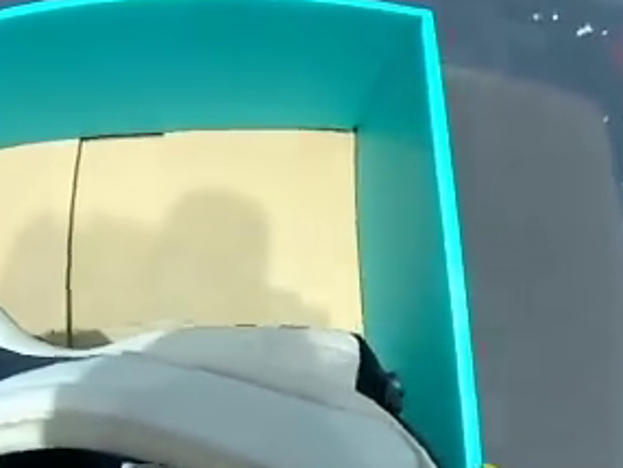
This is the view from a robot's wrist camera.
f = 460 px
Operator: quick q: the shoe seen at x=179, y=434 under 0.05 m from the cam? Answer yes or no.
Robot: no
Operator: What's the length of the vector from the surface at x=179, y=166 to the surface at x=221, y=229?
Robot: 0.056 m
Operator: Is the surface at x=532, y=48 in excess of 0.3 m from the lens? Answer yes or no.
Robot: yes
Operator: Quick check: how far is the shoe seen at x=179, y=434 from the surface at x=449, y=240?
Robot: 0.147 m
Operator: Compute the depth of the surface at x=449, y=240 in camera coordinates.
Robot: 0.195 m
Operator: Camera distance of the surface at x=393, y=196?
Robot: 0.260 m
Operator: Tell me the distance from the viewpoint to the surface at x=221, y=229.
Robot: 0.316 m
